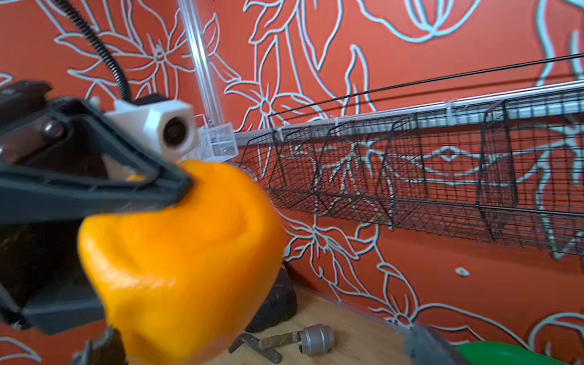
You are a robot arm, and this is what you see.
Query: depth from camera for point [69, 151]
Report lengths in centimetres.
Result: 13 cm
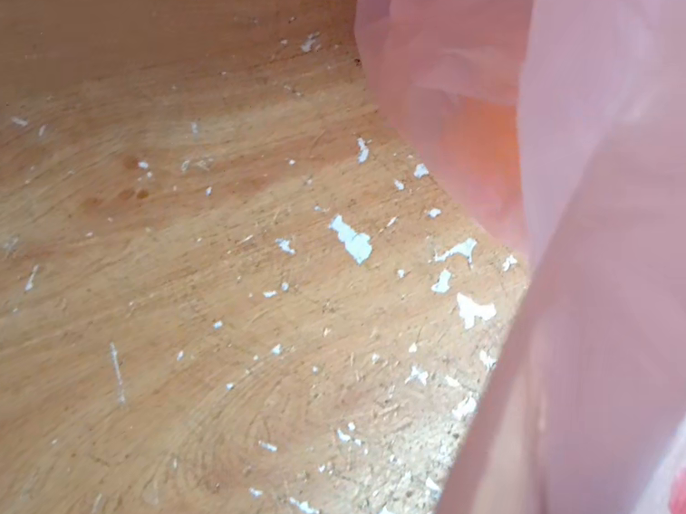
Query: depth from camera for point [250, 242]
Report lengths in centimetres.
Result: 27 cm
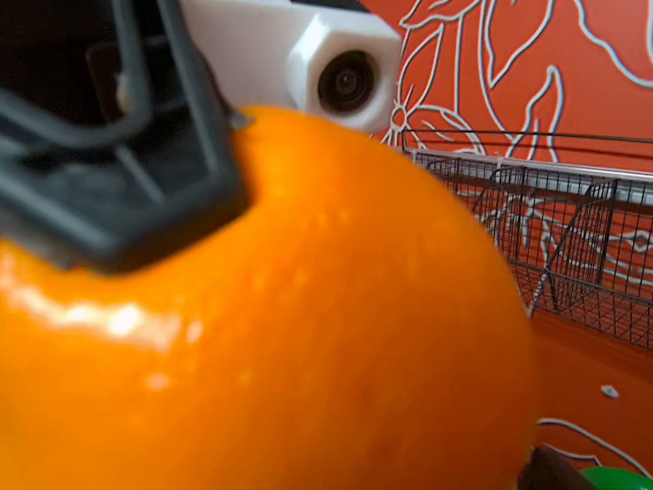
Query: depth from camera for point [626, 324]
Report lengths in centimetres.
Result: 51 cm
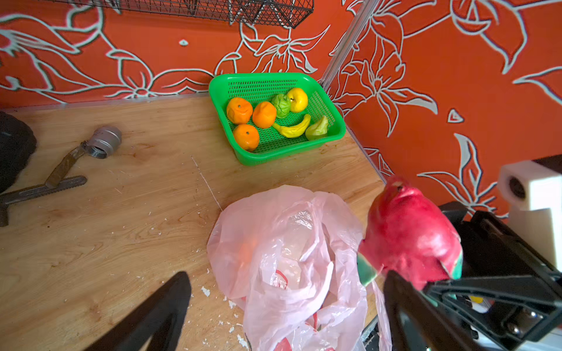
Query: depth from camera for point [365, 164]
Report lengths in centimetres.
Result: 72 cm
